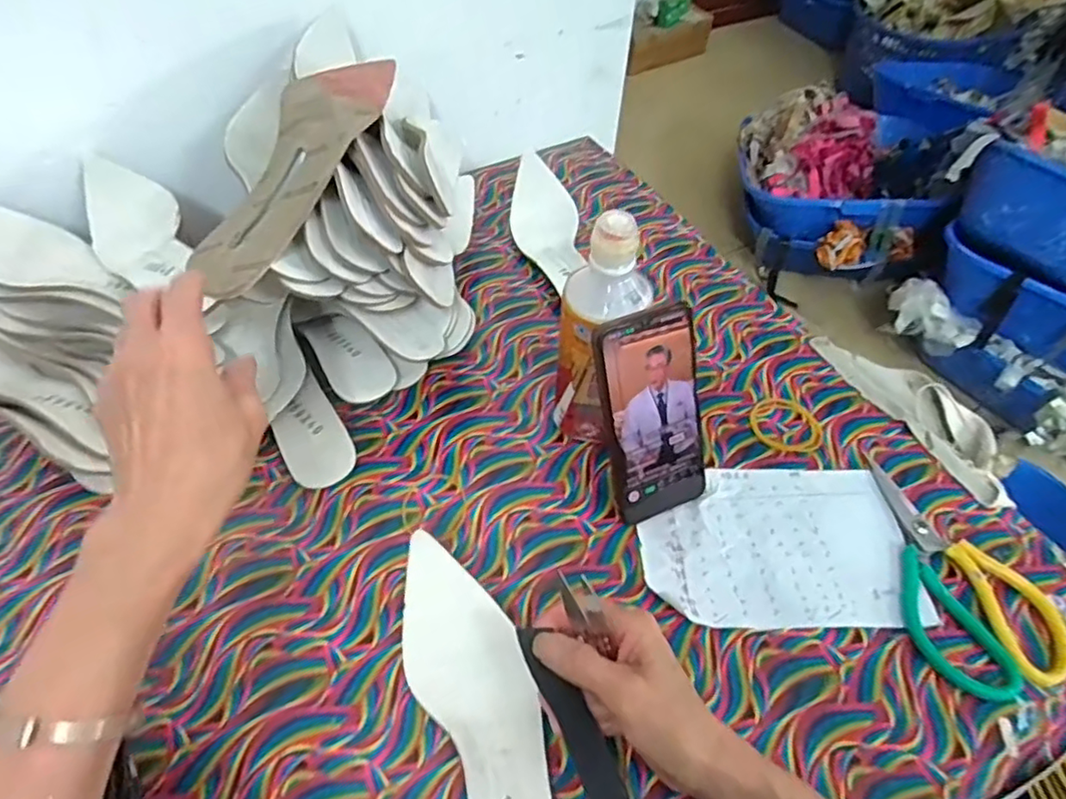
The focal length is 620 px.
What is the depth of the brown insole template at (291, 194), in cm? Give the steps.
Edge pixels: (380, 59), (209, 299)
Real size parallel to the image plane ≈ 21.9 cm
Apparent size = √((380 - 209)² + (299 - 59)²) = 295 px
Depth = focal length · real size / apparent size = 620 · 21.9 / 295 = 46.0 cm
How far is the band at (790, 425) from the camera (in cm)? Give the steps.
Edge pixels: (749, 425), (823, 425)
Real size parallel to the image plane ≈ 6.4 cm
Apparent size = 823 - 749 = 74 px
Depth = focal length · real size / apparent size = 620 · 6.4 / 74 = 53.6 cm
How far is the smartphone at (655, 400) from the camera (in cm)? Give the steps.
Edge pixels: (640, 312), (667, 510)
Real size parallel to the image plane ≈ 14.6 cm
Apparent size = √((667 - 640)² + (510 - 312)²) = 200 px
Depth = focal length · real size / apparent size = 620 · 14.6 / 200 = 45.3 cm
